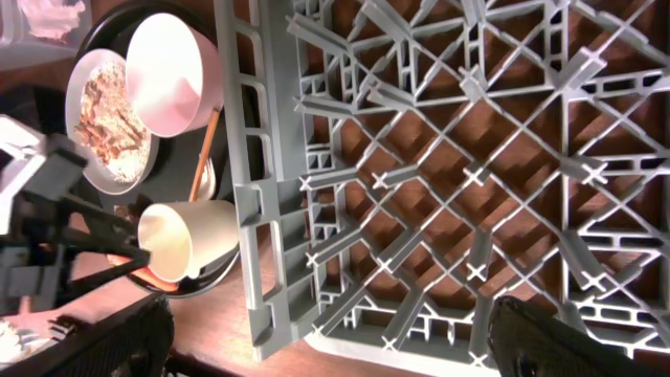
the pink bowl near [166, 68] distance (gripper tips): 38.7 cm
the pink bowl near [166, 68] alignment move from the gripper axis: 19.1 cm left, then 3.5 cm up
